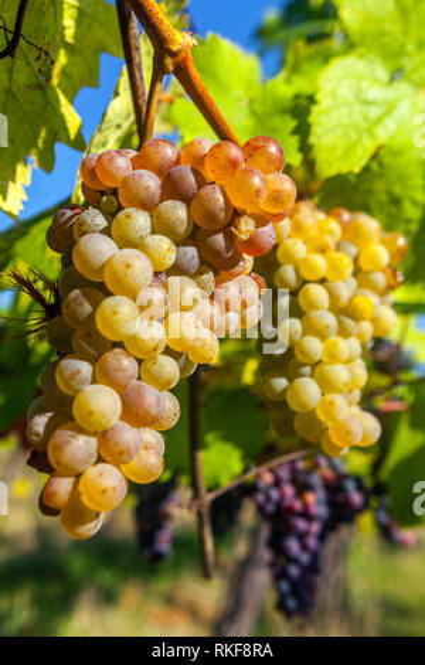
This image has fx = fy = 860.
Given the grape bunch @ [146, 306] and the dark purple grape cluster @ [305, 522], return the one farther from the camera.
dark purple grape cluster
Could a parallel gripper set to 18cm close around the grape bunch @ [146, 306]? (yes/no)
Yes
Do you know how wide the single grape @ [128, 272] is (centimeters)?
1.6
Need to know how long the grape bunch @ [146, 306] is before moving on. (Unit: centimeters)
13.9
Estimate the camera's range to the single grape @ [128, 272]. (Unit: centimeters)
28.1
